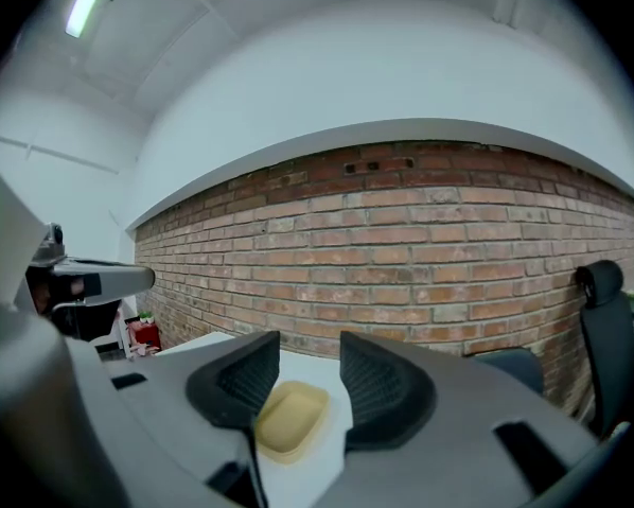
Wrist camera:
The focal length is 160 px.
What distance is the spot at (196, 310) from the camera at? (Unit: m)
around 0.692 meters
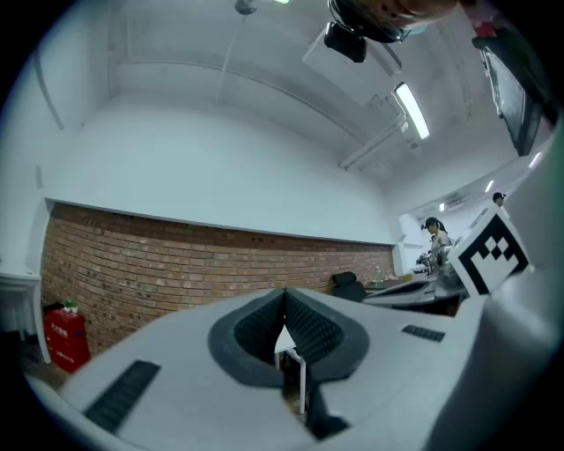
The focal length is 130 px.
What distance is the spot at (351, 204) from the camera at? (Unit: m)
around 1.881 meters
